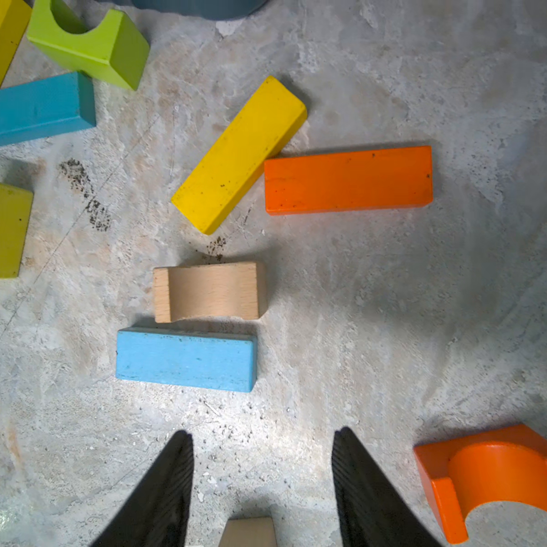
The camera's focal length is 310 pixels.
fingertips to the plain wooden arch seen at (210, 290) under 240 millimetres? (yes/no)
yes
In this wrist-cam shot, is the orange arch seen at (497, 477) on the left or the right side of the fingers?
right
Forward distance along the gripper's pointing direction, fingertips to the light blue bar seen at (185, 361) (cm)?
7.9 centimetres
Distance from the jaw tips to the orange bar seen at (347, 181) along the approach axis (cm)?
11.1 centimetres
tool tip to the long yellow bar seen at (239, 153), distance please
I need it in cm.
14.3 centimetres
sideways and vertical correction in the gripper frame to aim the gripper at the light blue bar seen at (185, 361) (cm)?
left 4.1 centimetres, down 3.9 centimetres
